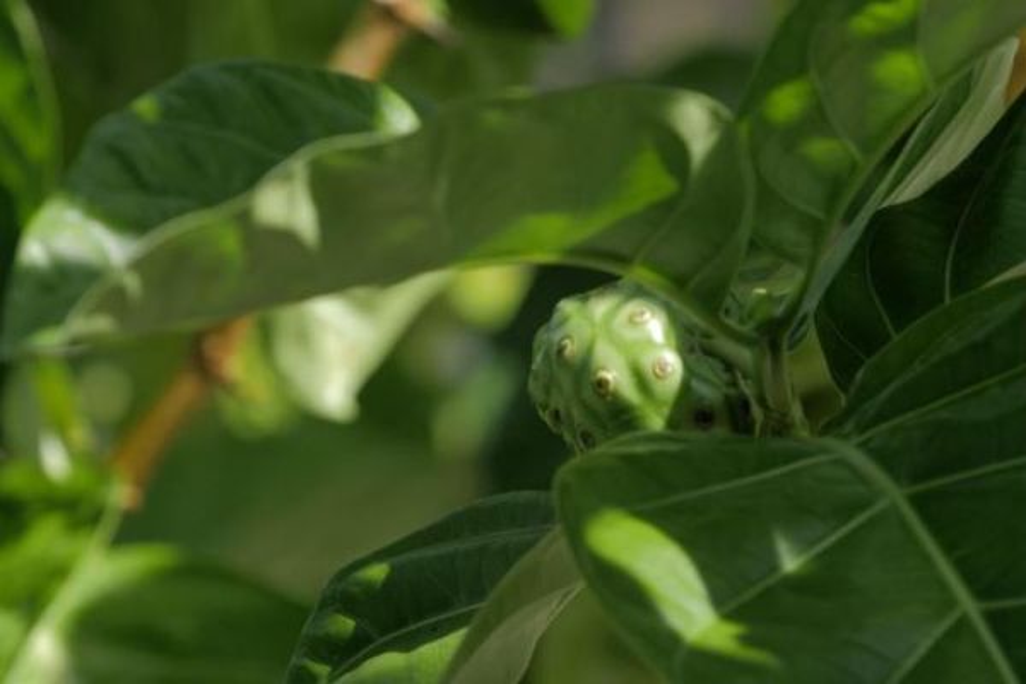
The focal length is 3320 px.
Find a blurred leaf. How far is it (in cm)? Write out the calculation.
Location: (342, 341)
Edge pixels: (286, 383), (447, 274)
Size in pixels = sqrt((447 - 286)^2 + (383 - 274)^2) = 194 px
Physical size: about 6.6 cm
Depth = focal length * physical size / size in pixels = 3320 * 6.6 / 194 = 112.9 cm
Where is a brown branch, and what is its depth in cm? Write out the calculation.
Location: (176, 406)
Edge pixels: (123, 503), (240, 318)
Size in pixels = sqrt((240 - 123)^2 + (503 - 318)^2) = 219 px
Physical size: about 7.3 cm
Depth = focal length * physical size / size in pixels = 3320 * 7.3 / 219 = 110.7 cm
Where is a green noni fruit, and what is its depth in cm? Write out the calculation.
Location: (628, 370)
Edge pixels: (534, 351), (742, 394)
Size in pixels = sqrt((742 - 534)^2 + (394 - 351)^2) = 212 px
Physical size: about 4.8 cm
Depth = focal length * physical size / size in pixels = 3320 * 4.8 / 212 = 75.2 cm
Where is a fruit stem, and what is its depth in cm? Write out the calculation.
Location: (778, 392)
Edge pixels: (768, 337), (785, 433)
Size in pixels = sqrt((785 - 768)^2 + (433 - 337)^2) = 97 px
Physical size: about 2.1 cm
Depth = focal length * physical size / size in pixels = 3320 * 2.1 / 97 = 71.9 cm
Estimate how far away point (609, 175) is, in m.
0.670
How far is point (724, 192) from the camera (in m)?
0.682
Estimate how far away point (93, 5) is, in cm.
127.2
